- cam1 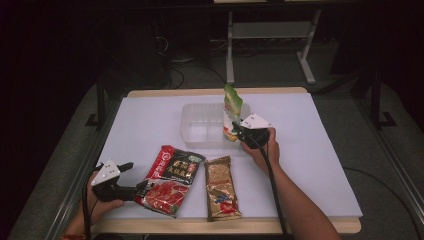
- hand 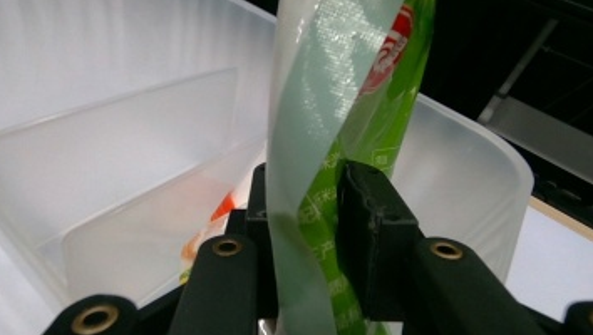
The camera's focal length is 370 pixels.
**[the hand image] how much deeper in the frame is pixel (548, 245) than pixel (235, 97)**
46 millimeters

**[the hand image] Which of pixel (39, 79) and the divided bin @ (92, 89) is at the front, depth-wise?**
pixel (39, 79)

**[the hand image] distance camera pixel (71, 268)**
101 millimeters

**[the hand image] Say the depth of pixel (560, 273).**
244 millimeters

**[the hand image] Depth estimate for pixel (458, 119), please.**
152 millimeters

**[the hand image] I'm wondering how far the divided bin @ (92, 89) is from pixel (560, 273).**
325 millimeters

